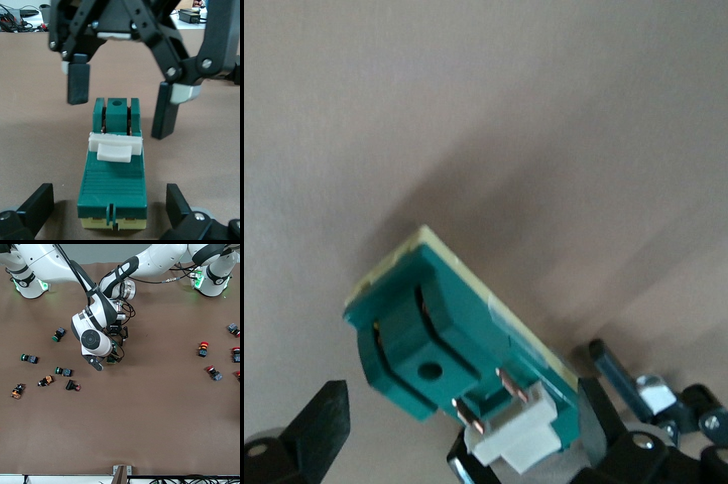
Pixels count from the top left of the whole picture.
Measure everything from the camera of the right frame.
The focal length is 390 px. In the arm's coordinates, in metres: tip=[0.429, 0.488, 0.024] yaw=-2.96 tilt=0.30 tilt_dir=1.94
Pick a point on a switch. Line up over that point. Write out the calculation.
Switch: pixel (432, 338)
Where the gripper would land: (463, 385)
Gap right in the image ≈ -0.010 m
Gap up in the image ≈ 0.038 m
Image right, in the arm's axes = (cos(yaw), sin(yaw)) = (cos(-2.96), sin(-2.96)) = (-0.984, -0.181)
Image up, in the arm's axes = (-sin(yaw), cos(yaw)) = (0.181, -0.984)
Move = gap right * image right + gap up * image up = -0.010 * (-0.984, -0.181) + 0.038 * (0.181, -0.984) = (0.017, -0.036) m
New position = tip + move = (0.429, 0.488) + (0.017, -0.036) = (0.446, 0.452) m
Length of the move = sqrt(0.017^2 + (-0.036)^2) = 0.040 m
Lined up to begin with (within 0.02 m)? 0.040 >= 0.02, so no
